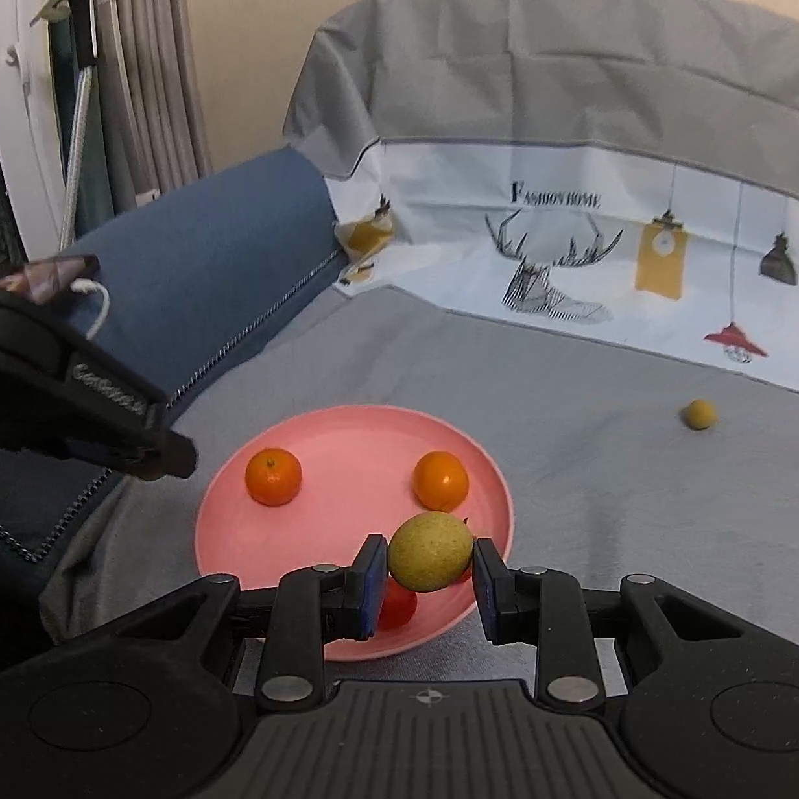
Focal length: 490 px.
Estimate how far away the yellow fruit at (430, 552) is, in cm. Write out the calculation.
Actual span ≈ 2.3 cm
Edge pixels: (430, 512), (430, 591)
Span in pixels = 591 - 512 = 79 px
Depth = focal length * actual span / span in pixels = 490 * 2.3 / 79 = 14.3 cm
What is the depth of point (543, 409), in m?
0.40
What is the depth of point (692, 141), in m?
0.46
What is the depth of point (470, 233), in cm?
62.3
